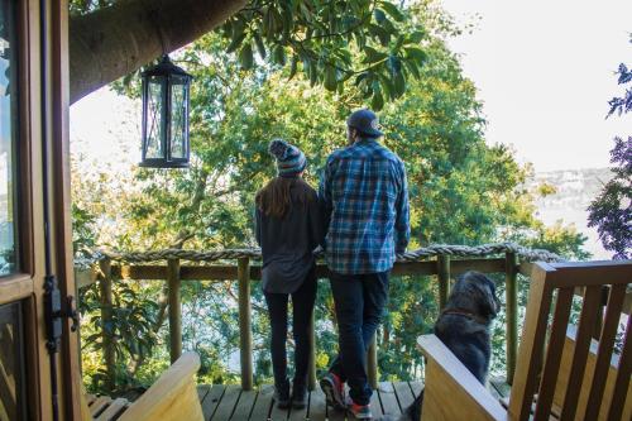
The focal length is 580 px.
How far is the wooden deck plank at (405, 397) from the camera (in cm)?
368.0
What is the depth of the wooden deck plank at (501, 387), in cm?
384.6
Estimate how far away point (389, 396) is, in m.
3.62
